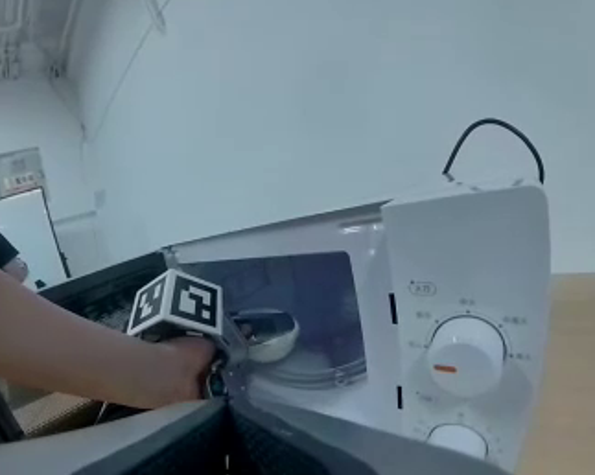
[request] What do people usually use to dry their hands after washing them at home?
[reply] A towel
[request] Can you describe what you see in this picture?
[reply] A person's arm holds a device with a black-and-white marker cube at an open white microwave with a pale bowl inside, against a plain light wall.
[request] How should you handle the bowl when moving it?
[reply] Grip it gently by the rim and keep it level so that nothing spills.
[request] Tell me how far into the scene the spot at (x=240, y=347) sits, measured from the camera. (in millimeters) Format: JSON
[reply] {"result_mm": 274}
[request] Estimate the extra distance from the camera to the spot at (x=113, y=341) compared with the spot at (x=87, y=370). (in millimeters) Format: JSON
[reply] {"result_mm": 27}
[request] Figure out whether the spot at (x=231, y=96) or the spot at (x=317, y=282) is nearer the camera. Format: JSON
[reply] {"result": "spot at (x=317, y=282)"}
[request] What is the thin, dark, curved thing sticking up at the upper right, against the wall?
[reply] It looks like a black cable looping up behind the microwave.
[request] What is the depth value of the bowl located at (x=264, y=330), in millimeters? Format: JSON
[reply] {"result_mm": 322}
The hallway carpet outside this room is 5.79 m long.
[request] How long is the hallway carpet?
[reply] 5.79 m
